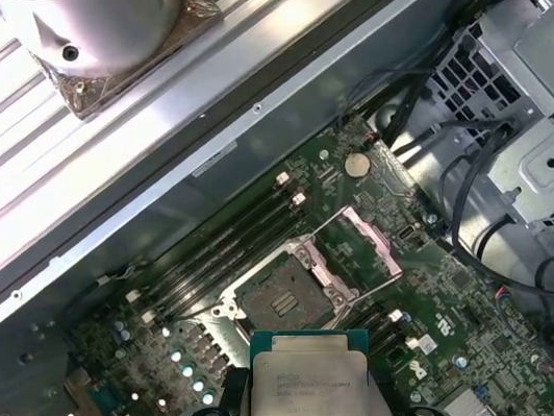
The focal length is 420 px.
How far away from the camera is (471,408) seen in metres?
0.303

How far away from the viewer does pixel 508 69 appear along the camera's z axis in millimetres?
258

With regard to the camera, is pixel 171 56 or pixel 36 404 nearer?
pixel 36 404

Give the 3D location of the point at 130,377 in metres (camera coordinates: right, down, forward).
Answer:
(-0.117, 0.135, 0.324)

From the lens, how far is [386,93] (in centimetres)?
35.5

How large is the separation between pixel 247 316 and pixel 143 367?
0.093m

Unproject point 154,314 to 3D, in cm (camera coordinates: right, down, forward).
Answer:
(-9.3, 8.1, 31.4)

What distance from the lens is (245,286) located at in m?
0.326

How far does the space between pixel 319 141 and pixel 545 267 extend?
20.0 cm

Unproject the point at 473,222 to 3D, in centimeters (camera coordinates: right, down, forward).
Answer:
(16.4, 1.2, 34.0)

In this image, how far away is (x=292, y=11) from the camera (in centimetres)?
37.6

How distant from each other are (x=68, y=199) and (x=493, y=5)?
0.361 metres

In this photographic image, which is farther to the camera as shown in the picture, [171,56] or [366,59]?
[171,56]

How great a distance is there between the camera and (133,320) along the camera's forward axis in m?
0.329

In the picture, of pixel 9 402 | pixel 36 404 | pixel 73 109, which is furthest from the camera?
pixel 73 109

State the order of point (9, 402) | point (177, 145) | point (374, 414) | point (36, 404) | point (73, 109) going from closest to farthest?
1. point (374, 414)
2. point (177, 145)
3. point (9, 402)
4. point (36, 404)
5. point (73, 109)

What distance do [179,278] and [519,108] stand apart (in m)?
0.273

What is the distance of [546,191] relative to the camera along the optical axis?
0.246 metres

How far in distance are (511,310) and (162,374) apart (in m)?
0.281

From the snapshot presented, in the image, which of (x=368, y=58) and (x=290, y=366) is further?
(x=368, y=58)

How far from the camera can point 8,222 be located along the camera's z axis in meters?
0.369

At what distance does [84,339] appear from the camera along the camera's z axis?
330 mm

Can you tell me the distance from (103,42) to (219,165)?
17.3 cm
